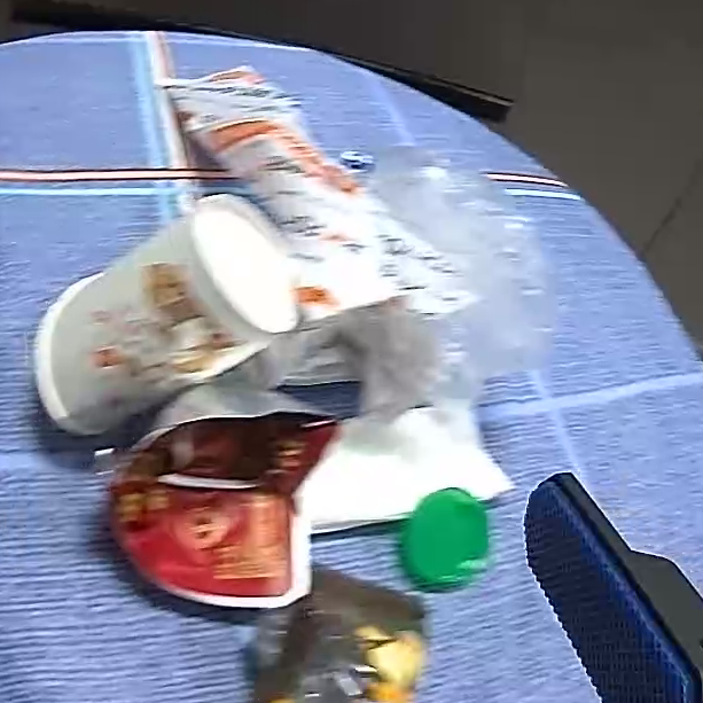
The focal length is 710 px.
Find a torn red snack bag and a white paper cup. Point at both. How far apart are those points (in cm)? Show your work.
Torn red snack bag: at (201, 501), depth: about 23.3 cm
White paper cup: at (201, 295), depth: about 21.8 cm
Gap in the image plane: about 7.0 cm
Depth gap = 23.3 - 21.8 = 1.5 cm
Straight-line distance = sqrt(gap in the image plane^2 + depth gap^2) = sqrt(7.0^2 + 1.5^2) = 7.2 cm
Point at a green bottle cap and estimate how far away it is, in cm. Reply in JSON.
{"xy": [450, 532], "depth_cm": 24.8}
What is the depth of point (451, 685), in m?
0.217
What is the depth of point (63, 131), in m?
0.385
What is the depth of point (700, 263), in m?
1.012
